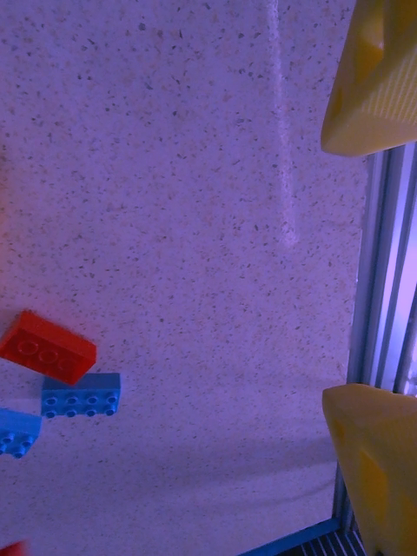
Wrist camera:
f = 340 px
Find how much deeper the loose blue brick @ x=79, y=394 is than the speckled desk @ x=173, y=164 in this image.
Close to 5.7 centimeters.
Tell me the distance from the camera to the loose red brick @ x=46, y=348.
24.9 centimeters from the camera.
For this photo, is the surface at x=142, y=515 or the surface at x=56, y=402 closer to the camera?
The surface at x=56, y=402, by the look of it.
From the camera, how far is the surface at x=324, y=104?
Around 23.2 centimeters.
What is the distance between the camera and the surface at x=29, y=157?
It's 20.3 centimeters away.
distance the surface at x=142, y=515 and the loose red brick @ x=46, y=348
Straight line: 32.9 centimeters.
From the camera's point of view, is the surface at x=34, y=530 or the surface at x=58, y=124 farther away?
The more distant is the surface at x=34, y=530.
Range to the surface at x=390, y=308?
It's 36.7 centimeters away.
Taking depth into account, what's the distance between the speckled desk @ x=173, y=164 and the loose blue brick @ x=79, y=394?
Around 20.2 centimeters.
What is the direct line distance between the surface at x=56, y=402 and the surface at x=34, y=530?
The distance is about 24.7 centimeters.
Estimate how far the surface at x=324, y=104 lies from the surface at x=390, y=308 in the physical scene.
Just about 23.4 centimeters.
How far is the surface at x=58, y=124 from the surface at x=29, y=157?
2.7 centimeters
